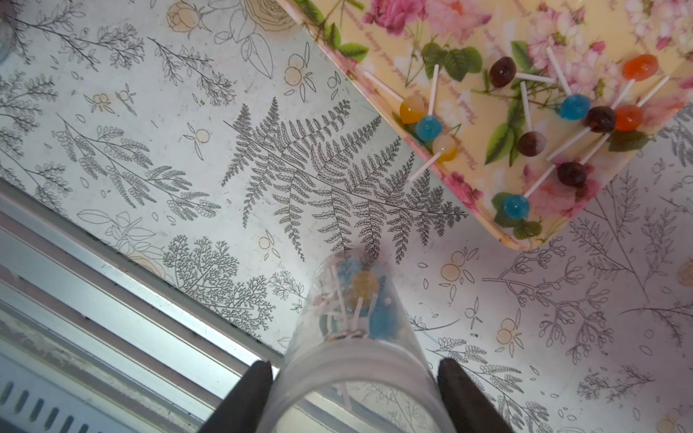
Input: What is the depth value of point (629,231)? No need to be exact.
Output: 18 centimetres
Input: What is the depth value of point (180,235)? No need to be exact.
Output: 19 centimetres
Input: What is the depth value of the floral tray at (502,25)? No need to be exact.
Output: 17 centimetres
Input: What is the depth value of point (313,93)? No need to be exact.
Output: 18 centimetres
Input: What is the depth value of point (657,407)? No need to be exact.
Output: 20 centimetres
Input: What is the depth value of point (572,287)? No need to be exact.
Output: 19 centimetres
